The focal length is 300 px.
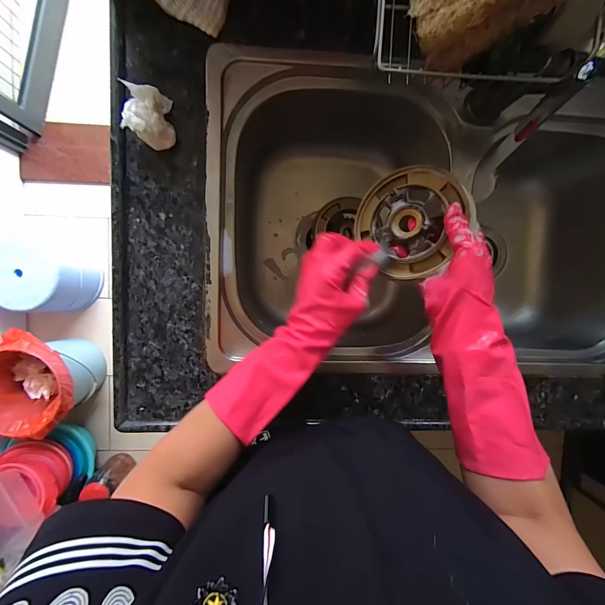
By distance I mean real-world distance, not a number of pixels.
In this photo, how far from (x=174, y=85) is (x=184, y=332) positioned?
1.018ft

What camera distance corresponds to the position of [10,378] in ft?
3.170

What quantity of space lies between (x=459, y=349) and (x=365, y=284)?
113mm

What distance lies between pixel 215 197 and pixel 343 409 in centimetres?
32.7

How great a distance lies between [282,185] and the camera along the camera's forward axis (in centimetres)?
56.5

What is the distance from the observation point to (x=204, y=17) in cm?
35.6

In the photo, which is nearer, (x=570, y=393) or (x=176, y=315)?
(x=176, y=315)

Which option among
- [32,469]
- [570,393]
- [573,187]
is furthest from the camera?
[32,469]

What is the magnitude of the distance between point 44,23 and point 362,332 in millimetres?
1525

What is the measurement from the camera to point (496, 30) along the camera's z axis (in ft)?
0.796

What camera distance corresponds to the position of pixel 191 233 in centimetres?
38.6

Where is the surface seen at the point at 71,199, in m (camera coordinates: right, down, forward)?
(-0.937, -0.420, 1.219)

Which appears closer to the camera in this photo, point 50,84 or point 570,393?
point 570,393

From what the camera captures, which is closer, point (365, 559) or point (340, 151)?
point (365, 559)

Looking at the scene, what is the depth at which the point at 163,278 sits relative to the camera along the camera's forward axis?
38.6 cm

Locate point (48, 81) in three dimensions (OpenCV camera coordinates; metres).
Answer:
(-0.928, -0.807, 1.098)

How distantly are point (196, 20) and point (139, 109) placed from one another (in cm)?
13.6

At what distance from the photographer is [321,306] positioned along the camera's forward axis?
30.8 centimetres

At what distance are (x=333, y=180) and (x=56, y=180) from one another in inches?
47.27

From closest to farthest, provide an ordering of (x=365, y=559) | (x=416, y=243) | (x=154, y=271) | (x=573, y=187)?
1. (x=365, y=559)
2. (x=416, y=243)
3. (x=154, y=271)
4. (x=573, y=187)

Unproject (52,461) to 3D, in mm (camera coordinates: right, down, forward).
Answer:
(-810, 514, 973)

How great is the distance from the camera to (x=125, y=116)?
1.119 feet

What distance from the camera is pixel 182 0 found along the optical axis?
34.6cm
